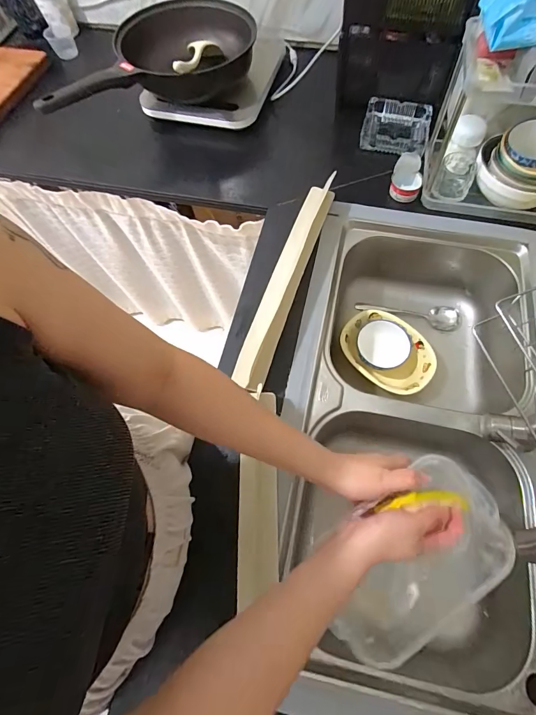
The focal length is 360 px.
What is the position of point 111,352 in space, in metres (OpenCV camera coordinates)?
(-0.121, -0.008, 0.299)

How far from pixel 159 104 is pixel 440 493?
0.954m

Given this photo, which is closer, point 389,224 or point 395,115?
point 389,224

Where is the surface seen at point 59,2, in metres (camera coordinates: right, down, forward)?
(-0.552, -0.953, 0.923)

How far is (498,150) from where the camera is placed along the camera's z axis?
60.3 centimetres

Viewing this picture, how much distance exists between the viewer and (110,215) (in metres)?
0.940

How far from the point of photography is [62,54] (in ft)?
3.124

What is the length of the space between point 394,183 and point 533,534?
2.134 ft

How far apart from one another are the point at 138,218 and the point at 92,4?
0.634 meters

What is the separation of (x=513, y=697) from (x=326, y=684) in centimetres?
22.7

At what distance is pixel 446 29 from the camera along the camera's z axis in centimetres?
60.9

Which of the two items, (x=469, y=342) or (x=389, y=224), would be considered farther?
(x=469, y=342)

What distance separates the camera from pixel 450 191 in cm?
66.9

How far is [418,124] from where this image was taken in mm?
752

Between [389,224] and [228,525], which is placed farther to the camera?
[389,224]

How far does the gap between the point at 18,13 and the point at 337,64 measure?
891 mm

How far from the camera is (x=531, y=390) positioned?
1.807 ft

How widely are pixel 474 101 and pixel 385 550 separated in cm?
78.4

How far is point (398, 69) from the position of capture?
28.20 inches

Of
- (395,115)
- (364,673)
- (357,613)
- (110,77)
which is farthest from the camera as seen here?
(395,115)

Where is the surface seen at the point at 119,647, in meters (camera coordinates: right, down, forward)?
(-0.133, 0.264, 0.381)

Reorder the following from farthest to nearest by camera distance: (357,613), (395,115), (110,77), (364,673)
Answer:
1. (395,115)
2. (110,77)
3. (364,673)
4. (357,613)

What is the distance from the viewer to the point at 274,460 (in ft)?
1.335
